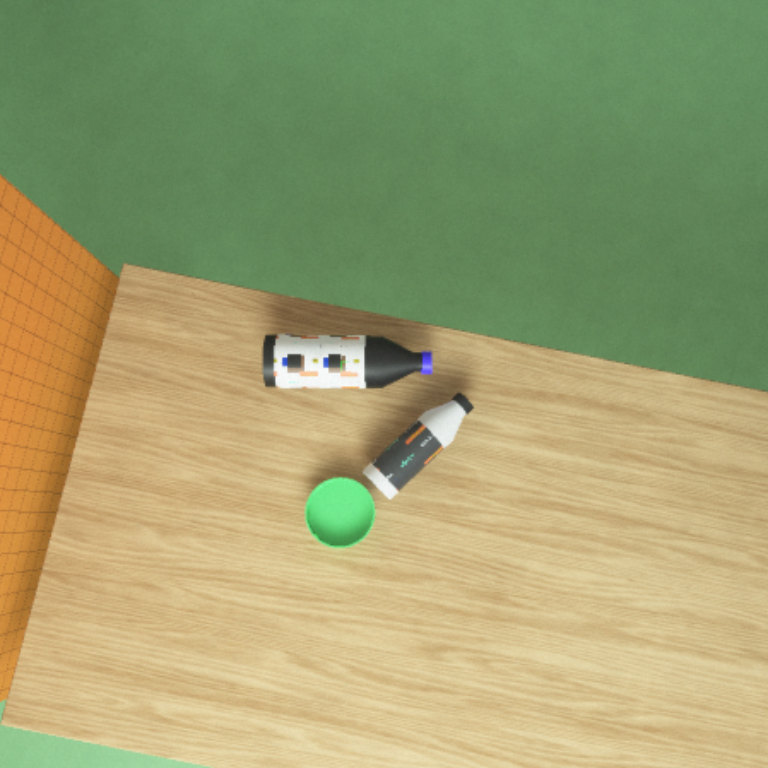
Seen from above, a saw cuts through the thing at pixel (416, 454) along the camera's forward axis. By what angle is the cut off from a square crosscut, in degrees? 43°
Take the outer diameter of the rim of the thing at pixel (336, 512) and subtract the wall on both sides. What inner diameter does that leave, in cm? 9 centimeters
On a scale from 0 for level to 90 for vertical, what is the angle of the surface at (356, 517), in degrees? 0°
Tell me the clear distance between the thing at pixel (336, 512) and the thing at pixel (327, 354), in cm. 12 centimeters
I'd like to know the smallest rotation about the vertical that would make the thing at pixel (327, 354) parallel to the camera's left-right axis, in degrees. 1°
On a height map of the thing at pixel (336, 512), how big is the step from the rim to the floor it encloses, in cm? 2 centimeters
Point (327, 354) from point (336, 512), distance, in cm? 21 centimeters
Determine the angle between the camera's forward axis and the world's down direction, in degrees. 10°
